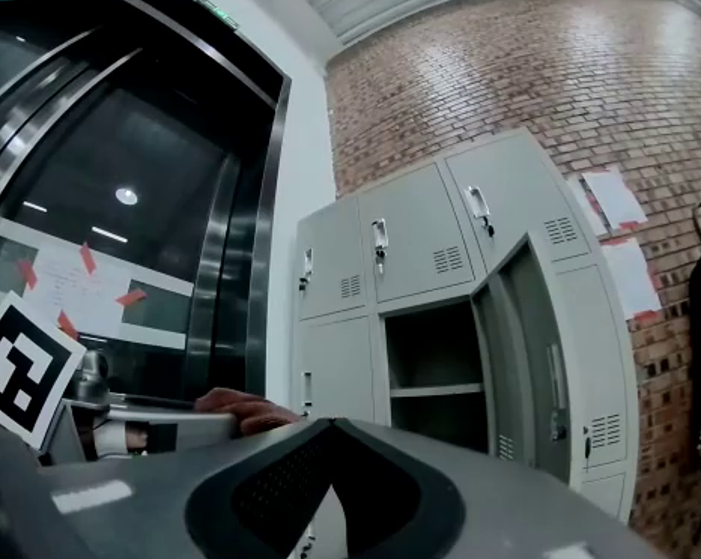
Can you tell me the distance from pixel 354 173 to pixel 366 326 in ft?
3.95

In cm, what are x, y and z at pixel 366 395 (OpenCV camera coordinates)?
(4.5, 30.4, 54.6)

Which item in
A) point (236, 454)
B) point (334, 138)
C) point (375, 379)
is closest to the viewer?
point (236, 454)

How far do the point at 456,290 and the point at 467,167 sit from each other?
15.19 inches

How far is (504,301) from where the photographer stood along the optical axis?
35.9cm

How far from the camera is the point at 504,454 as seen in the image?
1.060 ft

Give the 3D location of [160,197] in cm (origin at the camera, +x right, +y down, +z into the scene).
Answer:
(-69.2, -32.7, 67.3)

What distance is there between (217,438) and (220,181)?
110.4cm

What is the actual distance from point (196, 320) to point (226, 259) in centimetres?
26.5

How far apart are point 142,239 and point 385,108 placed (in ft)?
5.87

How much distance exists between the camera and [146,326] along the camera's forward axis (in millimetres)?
527

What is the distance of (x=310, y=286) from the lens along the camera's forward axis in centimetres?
78.0

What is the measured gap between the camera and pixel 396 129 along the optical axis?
4.651 ft

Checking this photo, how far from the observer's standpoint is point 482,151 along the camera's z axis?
0.62 m

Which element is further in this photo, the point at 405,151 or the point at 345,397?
the point at 405,151

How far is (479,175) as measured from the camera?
597 mm

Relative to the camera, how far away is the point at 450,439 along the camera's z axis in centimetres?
64.0

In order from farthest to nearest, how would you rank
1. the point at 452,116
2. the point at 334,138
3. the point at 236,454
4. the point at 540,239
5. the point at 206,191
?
the point at 334,138, the point at 452,116, the point at 206,191, the point at 540,239, the point at 236,454

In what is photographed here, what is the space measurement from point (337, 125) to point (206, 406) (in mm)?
2200

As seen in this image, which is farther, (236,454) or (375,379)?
(375,379)

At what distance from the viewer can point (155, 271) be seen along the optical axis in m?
0.60

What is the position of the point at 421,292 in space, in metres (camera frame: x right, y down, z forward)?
(0.184, 0.031, 0.575)

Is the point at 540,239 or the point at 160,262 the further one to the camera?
the point at 160,262
